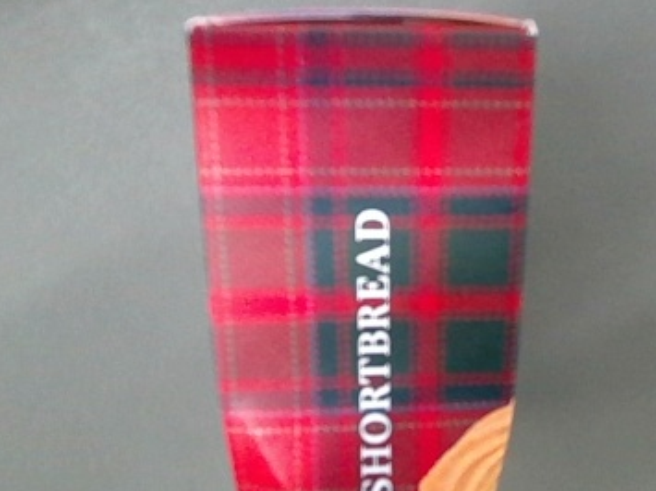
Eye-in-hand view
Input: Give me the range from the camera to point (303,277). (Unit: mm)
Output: 85mm.
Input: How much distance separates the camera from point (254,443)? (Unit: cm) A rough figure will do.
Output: 9cm.
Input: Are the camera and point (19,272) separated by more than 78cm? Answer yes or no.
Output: No.
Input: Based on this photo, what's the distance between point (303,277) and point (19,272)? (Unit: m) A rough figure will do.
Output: 0.35m.
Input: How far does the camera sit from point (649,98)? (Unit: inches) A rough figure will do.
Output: 15in.
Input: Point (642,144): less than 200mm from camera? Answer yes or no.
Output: No.
